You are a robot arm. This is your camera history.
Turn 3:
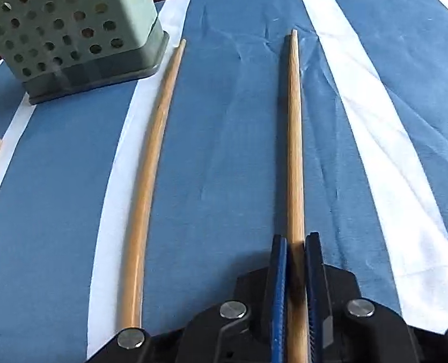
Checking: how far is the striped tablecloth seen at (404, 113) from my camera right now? 15.5 cm
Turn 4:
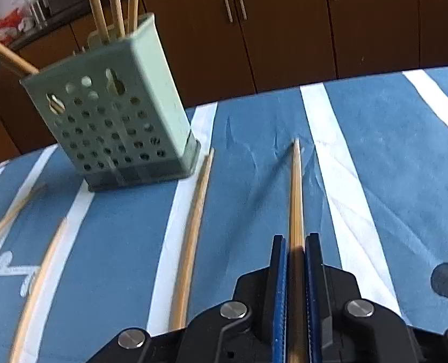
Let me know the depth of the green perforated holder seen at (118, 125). 27.9 cm
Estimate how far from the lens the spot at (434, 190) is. 21.2 cm
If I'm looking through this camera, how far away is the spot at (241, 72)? 142.4 cm
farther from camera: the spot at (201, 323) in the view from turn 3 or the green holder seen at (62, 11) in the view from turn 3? the green holder seen at (62, 11) in the view from turn 3
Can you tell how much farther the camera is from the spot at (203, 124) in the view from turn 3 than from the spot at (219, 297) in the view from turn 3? 5.6 cm
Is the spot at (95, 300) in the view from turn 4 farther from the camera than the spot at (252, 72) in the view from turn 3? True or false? true
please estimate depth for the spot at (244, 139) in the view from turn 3 16.9 cm
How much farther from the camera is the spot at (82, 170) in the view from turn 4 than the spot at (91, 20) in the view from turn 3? 14.2 cm
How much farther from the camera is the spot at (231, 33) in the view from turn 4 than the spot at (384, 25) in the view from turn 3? 109.3 cm
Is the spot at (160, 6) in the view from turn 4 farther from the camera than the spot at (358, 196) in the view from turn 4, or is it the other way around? the spot at (160, 6) in the view from turn 4
